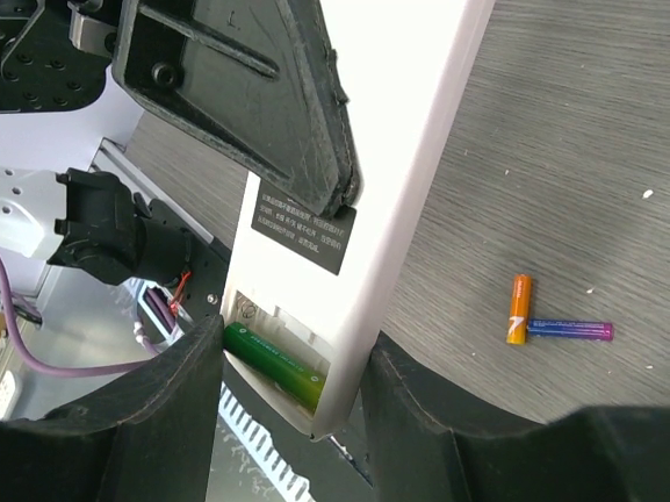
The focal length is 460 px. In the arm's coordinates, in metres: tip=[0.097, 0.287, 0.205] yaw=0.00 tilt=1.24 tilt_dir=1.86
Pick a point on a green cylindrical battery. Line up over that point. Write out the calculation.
Green cylindrical battery: pixel (273, 360)
Where the gripper would land: (291, 333)
Gap right in the picture ≈ 0.009 m (measured parallel to the ground, though from here the point appears left of the landing spot)
Gap up in the picture ≈ -0.011 m
Picture right, in the arm's axes = (cos(yaw), sin(yaw)) = (cos(0.00), sin(0.00)) = (1.000, 0.000)
Picture up, in the arm's axes = (-sin(yaw), cos(yaw)) = (0.000, 1.000)
Move = gap right × picture right + gap up × picture up = 0.009 × (1.000, 0.000) + (-0.011) × (0.000, 1.000) = (0.009, -0.011) m
New position = tip + move = (0.097, 0.287) + (0.009, -0.011) = (0.106, 0.276) m
Distance to move = √(0.009² + (-0.011)²) = 0.014 m
Lined up before the move (within 0.02 m)? 0.014 < 0.02, so yes
